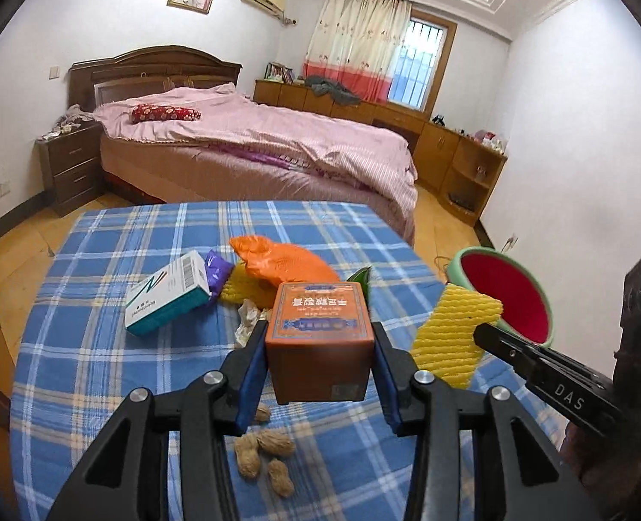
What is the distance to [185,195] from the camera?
110.2 cm

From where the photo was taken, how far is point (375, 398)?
0.674ft

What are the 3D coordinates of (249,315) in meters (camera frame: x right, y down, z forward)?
(-0.061, 0.047, 0.216)

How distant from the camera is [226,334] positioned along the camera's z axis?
22.7cm

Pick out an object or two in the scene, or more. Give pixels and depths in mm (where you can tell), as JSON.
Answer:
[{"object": "dark wooden nightstand", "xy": [69, 166]}, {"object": "orange box", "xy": [320, 341], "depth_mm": 99}, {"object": "rumpled pink striped quilt", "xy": [283, 144], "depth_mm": 955}, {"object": "white-and-red curtain", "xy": [356, 50], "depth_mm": 2610}, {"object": "blue-plaid counter", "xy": [112, 354], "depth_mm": 169}, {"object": "dark wooden bed", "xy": [203, 153], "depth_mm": 990}]

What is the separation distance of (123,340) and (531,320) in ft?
2.075

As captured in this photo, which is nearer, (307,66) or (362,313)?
(362,313)

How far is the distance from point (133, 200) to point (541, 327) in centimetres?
186.4

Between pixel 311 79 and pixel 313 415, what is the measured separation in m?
3.667

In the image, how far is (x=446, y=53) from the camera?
90.80 inches

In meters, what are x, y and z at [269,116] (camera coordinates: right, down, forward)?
(-0.359, -1.012, 1.638)

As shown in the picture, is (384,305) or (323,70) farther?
(323,70)

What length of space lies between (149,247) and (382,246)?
0.349 m

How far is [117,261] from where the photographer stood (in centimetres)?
25.6

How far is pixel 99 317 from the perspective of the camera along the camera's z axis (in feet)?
0.627

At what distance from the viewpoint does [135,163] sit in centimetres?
110.7

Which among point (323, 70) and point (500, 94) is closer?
point (500, 94)

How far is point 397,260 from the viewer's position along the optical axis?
0.396m
